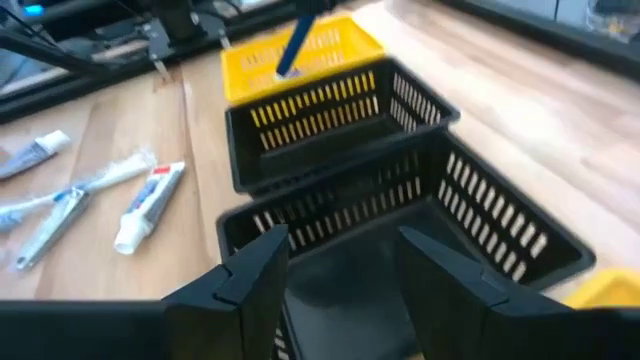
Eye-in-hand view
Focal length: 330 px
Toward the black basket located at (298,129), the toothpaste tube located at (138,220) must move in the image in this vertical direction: up.
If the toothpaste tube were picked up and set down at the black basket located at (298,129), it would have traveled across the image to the right.
